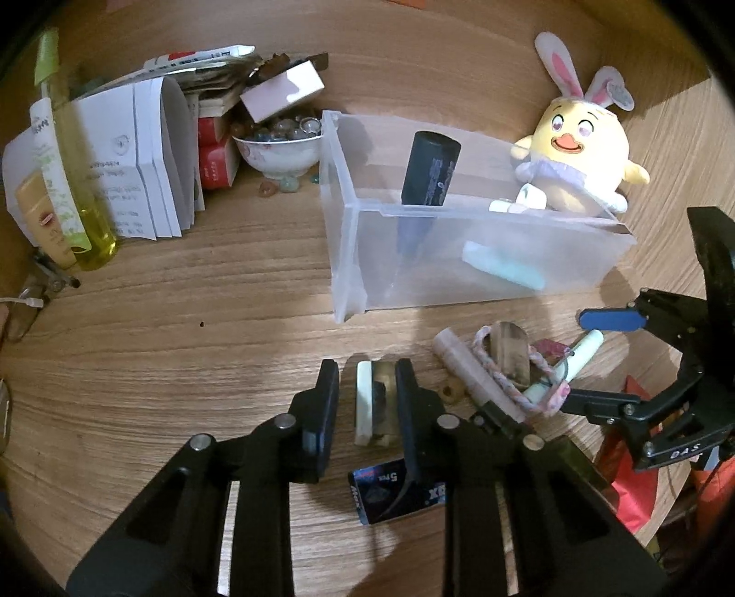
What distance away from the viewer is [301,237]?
0.685 ft

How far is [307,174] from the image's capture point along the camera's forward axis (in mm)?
266

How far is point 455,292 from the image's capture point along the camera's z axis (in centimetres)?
17.2

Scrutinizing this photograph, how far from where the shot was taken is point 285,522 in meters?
0.04

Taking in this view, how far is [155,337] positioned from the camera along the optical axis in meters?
0.14

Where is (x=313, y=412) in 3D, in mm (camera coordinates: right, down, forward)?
(-18, 38, 86)

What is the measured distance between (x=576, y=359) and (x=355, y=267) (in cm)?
15.6

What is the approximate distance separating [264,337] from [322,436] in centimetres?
8.8

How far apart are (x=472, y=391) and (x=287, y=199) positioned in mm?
218

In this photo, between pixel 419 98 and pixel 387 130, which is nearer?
pixel 387 130

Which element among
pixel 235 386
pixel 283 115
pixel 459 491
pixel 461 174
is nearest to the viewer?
pixel 459 491

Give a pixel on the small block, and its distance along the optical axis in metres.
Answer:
(375, 404), 0.121 metres

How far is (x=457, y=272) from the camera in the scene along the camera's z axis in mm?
154

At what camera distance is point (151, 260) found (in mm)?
174

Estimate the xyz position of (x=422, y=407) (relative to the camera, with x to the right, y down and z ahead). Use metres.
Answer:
(0.018, 0.036, 0.085)

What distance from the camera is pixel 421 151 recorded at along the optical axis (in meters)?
0.13

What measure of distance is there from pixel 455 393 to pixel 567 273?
0.14 m

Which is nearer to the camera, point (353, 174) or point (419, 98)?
point (353, 174)
